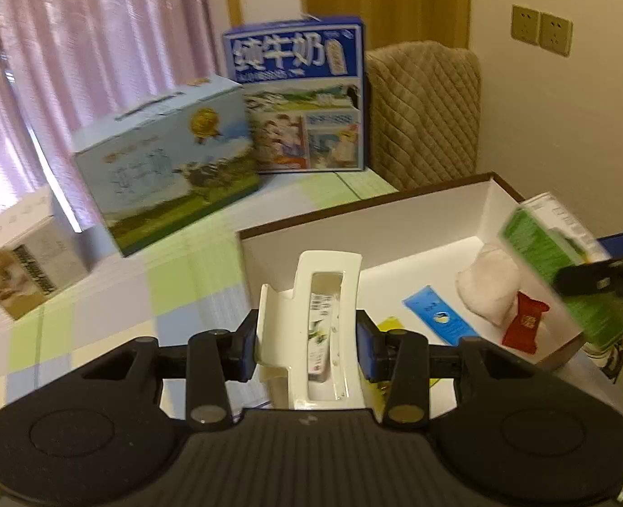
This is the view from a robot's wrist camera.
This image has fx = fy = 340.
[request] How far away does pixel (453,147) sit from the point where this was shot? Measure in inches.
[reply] 33.3 in, roughly.
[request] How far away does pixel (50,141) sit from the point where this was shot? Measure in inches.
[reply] 40.4 in, roughly.
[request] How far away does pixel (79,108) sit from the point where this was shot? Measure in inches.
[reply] 40.8 in, roughly.
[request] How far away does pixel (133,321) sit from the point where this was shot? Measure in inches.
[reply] 16.6 in, roughly.
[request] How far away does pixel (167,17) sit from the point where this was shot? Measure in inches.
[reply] 38.0 in, roughly.
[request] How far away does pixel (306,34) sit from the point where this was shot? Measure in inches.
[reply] 17.5 in, roughly.
